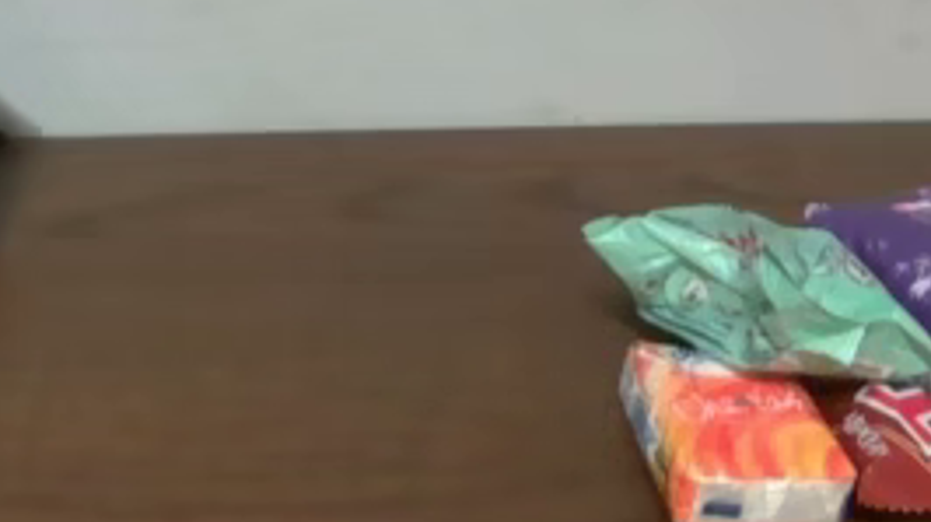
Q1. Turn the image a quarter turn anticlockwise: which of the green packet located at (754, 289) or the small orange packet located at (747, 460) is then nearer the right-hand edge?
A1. The small orange packet

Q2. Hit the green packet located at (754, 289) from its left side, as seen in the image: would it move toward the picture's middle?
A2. No

